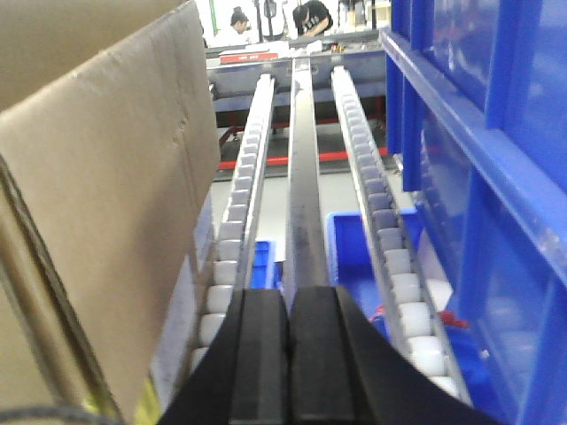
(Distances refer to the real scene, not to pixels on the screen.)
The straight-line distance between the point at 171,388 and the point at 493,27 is 31.1 cm.
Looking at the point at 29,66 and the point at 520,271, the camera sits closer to the point at 520,271.
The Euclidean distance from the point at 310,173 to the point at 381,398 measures 48.6 cm.
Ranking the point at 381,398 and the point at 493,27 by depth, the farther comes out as the point at 493,27.
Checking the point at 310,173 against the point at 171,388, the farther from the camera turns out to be the point at 310,173.
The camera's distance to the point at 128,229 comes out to 20.8 cm.
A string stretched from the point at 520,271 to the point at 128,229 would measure 20.9 cm.
